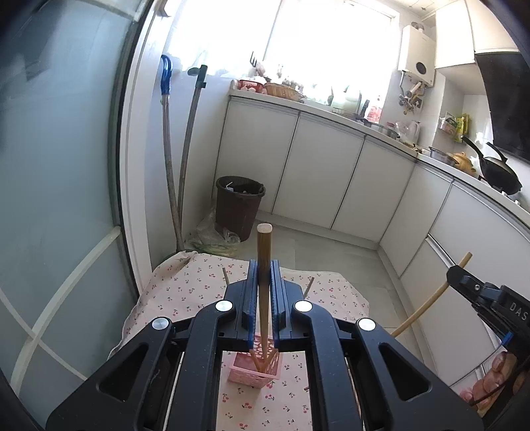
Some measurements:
Check whether the width of the brown bin is under 0.3 metres. yep
Which is farther out, the pink lattice basket or the brown bin? Reply in plain English. Looks like the brown bin.
